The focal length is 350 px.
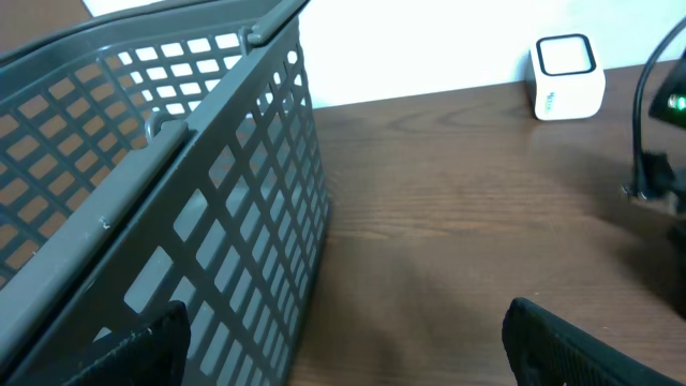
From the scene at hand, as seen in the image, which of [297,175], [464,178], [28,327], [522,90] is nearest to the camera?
[28,327]

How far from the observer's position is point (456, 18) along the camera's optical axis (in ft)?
1.867

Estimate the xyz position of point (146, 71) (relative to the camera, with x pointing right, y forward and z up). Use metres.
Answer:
(-0.239, 0.409, 0.144)

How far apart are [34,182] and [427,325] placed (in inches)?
15.86

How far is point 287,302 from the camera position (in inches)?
11.79

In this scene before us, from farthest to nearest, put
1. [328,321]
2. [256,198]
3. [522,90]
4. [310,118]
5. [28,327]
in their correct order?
1. [522,90]
2. [328,321]
3. [310,118]
4. [256,198]
5. [28,327]

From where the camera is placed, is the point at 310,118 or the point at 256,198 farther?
the point at 310,118

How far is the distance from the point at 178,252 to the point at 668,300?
40.9 cm

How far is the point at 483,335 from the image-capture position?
1.068ft

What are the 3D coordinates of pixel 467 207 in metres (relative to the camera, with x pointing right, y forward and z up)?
(0.151, 0.440, -0.018)

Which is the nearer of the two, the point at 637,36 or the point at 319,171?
the point at 319,171

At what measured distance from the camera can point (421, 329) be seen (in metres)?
0.340

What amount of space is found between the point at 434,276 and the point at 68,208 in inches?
15.44

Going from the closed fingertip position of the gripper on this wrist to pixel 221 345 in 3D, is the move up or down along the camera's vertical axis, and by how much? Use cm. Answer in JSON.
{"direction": "down", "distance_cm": 5.2}

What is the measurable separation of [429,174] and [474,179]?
62 millimetres

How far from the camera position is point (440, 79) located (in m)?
0.642

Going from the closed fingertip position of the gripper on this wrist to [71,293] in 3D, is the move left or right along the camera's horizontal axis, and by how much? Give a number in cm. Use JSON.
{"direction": "left", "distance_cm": 8.1}

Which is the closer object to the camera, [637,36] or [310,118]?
[310,118]

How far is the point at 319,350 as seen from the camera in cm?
34.4

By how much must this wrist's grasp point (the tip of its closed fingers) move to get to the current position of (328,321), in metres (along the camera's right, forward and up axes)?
(-0.019, 0.269, -0.100)

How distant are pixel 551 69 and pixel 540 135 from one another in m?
0.098

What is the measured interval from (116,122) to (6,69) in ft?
0.340

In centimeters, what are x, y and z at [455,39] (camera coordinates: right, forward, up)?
(18.2, 59.0, 26.2)

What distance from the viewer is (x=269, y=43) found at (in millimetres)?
213

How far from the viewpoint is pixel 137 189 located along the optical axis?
0.115 m

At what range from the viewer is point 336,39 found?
0.609m

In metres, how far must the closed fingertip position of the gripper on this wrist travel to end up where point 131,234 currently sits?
0.080
